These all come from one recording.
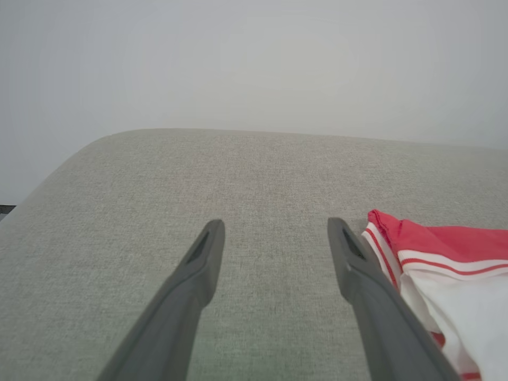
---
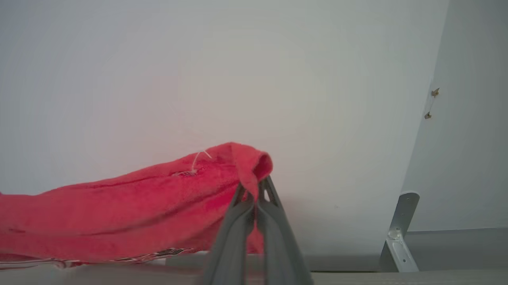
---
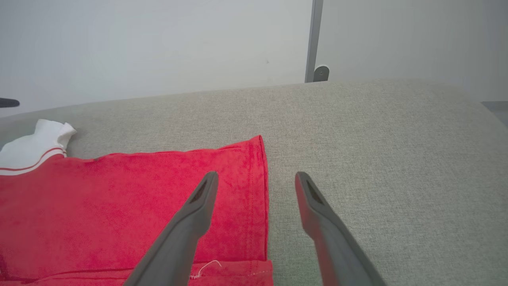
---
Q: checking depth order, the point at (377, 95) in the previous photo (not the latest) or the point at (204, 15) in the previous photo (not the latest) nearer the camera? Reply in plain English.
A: It's the point at (204, 15) in the previous photo (not the latest).
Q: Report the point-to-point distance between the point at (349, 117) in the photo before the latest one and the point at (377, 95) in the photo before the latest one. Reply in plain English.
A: Roughly 5.3 cm.
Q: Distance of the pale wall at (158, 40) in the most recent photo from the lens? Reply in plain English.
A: Estimated at 46.7 cm.
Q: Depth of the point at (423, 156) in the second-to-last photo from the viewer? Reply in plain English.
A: The depth is 37.3 cm.
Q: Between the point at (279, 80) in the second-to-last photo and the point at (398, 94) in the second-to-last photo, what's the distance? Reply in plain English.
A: 18.9 cm
